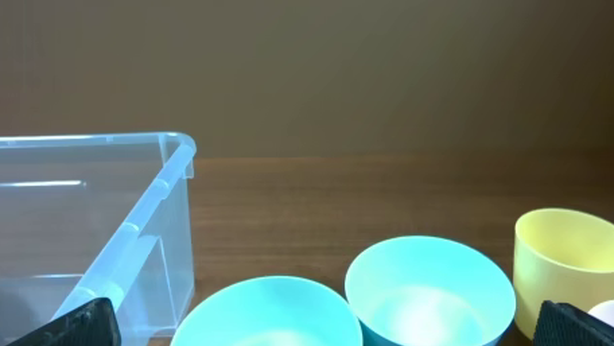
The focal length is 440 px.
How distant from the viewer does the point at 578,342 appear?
78mm

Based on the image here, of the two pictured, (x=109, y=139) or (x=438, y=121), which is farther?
(x=438, y=121)

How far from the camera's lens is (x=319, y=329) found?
0.318 m

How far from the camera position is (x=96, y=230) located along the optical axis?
385 mm

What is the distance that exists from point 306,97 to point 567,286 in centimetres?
41.1

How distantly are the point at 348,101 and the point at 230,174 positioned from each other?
18.8 centimetres

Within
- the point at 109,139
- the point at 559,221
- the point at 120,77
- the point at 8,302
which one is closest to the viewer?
the point at 559,221

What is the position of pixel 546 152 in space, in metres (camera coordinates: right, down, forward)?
(0.353, -0.030, 0.618)

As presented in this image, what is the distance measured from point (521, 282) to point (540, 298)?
18mm

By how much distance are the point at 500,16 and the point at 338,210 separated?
1.094ft

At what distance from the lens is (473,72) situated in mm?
583

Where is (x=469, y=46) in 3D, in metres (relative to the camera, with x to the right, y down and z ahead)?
(0.219, -0.170, 0.568)

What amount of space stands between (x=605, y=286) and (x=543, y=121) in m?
0.408

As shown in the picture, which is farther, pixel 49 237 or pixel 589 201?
pixel 589 201

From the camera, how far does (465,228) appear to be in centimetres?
45.6

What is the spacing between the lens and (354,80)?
0.592 metres

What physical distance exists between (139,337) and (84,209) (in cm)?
12.2

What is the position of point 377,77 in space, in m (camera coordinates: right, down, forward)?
(0.098, -0.131, 0.589)

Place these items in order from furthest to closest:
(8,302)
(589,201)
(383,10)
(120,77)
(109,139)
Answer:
(120,77) > (383,10) > (589,201) > (8,302) > (109,139)

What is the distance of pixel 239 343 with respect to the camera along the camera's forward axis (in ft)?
1.061

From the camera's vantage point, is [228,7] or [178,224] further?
[228,7]

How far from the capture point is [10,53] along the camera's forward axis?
58.3 cm

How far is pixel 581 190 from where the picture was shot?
20.31 inches
